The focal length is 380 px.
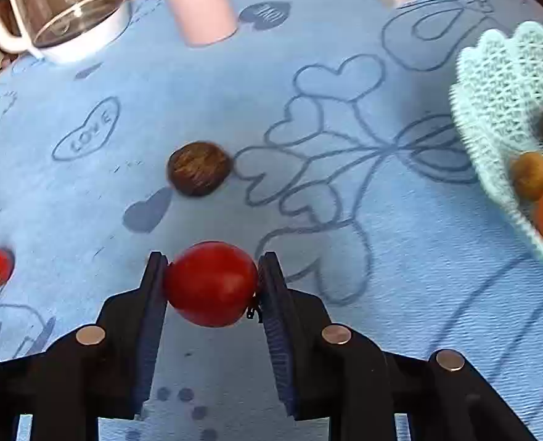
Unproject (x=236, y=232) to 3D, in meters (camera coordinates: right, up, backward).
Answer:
(-0.020, -0.007, -0.213)

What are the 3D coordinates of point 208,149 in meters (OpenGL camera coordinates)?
(-0.039, 0.044, -0.230)

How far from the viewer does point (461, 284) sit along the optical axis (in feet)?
0.556

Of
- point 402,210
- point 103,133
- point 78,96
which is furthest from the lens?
point 78,96

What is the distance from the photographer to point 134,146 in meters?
0.277

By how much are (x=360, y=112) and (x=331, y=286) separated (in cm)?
13.2

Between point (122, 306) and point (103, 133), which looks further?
point (103, 133)

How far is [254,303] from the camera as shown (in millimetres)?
116

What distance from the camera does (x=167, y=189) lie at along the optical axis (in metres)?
0.244

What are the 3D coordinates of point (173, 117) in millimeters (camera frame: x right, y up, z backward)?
(-78, 83, -289)

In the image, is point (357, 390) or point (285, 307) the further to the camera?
point (285, 307)

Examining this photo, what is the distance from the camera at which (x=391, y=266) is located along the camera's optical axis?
18.3 centimetres

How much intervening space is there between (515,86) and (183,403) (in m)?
0.275

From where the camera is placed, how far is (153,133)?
0.282 meters

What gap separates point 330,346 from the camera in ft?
0.261

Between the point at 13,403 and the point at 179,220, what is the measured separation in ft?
0.557

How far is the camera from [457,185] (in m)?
0.204

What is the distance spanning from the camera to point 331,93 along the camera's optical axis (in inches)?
10.68

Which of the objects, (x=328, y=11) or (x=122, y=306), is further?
(x=328, y=11)

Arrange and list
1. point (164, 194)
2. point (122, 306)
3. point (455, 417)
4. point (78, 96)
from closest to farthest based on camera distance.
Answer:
1. point (455, 417)
2. point (122, 306)
3. point (164, 194)
4. point (78, 96)

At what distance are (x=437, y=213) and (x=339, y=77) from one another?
0.465 feet

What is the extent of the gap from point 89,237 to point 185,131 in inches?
4.25

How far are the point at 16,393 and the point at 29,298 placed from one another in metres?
0.174
